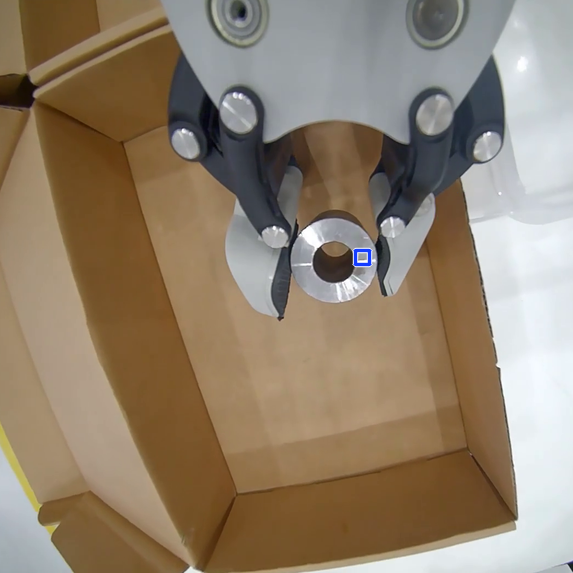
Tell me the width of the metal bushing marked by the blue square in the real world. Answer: 37 millimeters
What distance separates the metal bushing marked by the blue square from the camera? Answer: 110 millimeters
